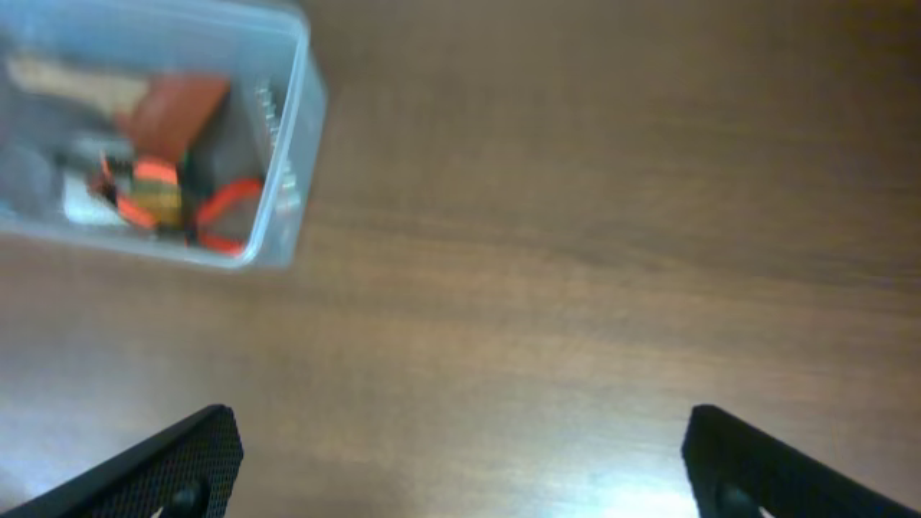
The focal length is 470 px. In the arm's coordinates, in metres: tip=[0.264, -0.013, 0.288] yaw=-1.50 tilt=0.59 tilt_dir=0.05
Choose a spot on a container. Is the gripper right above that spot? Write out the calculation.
Container: pixel (241, 41)
Spot straight below the gripper: (450, 358)
Error right in the picture ≈ -0.170 m
Error up in the picture ≈ 0.247 m
Picture right, in the arm's axes = (cos(yaw), sin(yaw)) = (cos(-1.50), sin(-1.50)) = (0.071, -0.997)
Picture up, in the arm's axes = (-sin(yaw), cos(yaw)) = (0.997, 0.071)
Move = error right × picture right + error up × picture up = -0.170 × (0.071, -0.997) + 0.247 × (0.997, 0.071) = (0.234, 0.187) m
Target = tip + move = (0.264, -0.013) + (0.234, 0.187) = (0.498, 0.174) m
Distance to move = √(0.234² + 0.187²) = 0.300 m
Lined up (within 0.02 m)? 0.300 ≥ 0.02, so no
